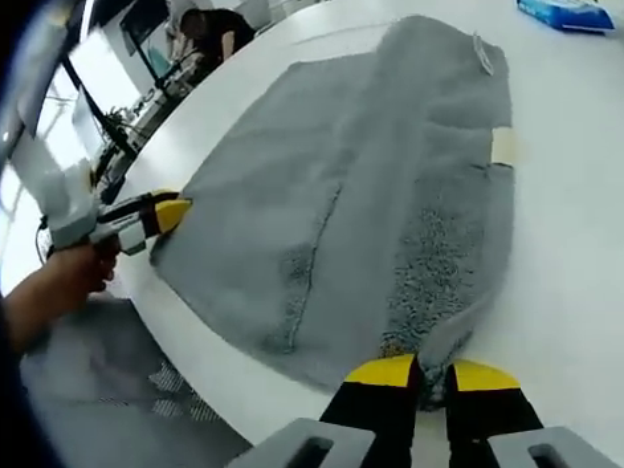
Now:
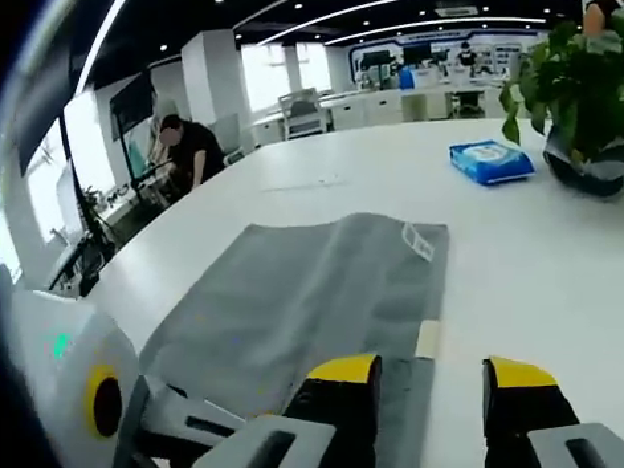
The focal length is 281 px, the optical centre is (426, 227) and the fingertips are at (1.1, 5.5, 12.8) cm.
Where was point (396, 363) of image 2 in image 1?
[468, 169]
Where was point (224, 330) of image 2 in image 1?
[259, 165]
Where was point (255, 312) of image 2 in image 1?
[296, 136]
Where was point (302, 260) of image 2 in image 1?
[349, 82]
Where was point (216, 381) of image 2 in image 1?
[244, 223]
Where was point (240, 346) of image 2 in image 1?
[278, 173]
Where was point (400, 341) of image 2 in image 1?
[470, 147]
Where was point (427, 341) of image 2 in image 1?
[502, 148]
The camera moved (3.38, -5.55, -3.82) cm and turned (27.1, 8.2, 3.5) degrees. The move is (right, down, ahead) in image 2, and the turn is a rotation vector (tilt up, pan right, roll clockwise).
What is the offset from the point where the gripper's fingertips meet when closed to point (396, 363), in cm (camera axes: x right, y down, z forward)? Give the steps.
Match in image 1: (468, 169)
Lens distortion: large, but it mostly cancels out here
Without the rotation = (468, 169) rotated by (-27.1, -8.2, -3.5) degrees = (428, 303)
Disparity in y = 303 - 363 = -60 px
Pixels from centre = 303 - 227 = 76 px
Depth = (focal length · move down - pixels from centre · move ahead) / disparity = (281 · (-5.55) - 76 · (-3.82)) / (-60) = (-1559.55 - (-290.32)) / (-60) = -1269.23 / (-60) = 21.2 cm
Right of the camera ≈ -2.5 cm
Down from the camera ≈ 11.2 cm
From the fingertips = (right, down, depth) - fingertips = (-2.5, 11.2, 21.2) - (1.1, 5.5, 12.8) = (-3.6, 5.7, 8.4) cm
Is that point where the fingertips would close? no
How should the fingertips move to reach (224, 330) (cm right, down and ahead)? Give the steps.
Match in image 1: (259, 165)
Lens distortion: too large to triangulate
Estimated depth ≈ 22.4 cm
Right of the camera ≈ -21.2 cm
Down from the camera ≈ 10.8 cm
From the fingertips = (right, down, depth) - fingertips = (-21.2, 10.8, 22.4) - (1.1, 5.5, 12.8) = (-22.3, 5.3, 9.6) cm
Is that point where the fingertips would close? no
